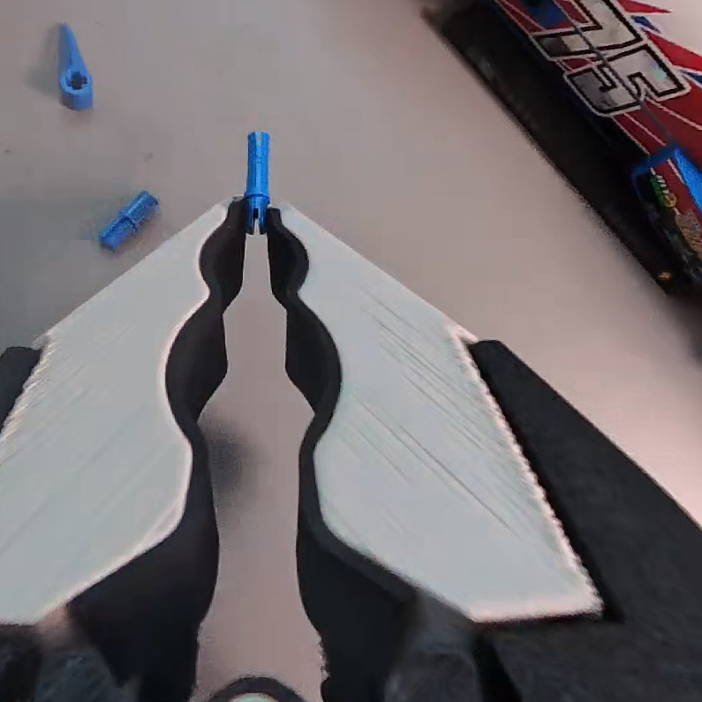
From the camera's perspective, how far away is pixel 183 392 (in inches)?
3.61

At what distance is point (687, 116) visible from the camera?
0.583ft

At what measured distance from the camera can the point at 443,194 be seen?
18.9 centimetres

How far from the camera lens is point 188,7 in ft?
0.566

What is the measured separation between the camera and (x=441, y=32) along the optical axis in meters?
0.197
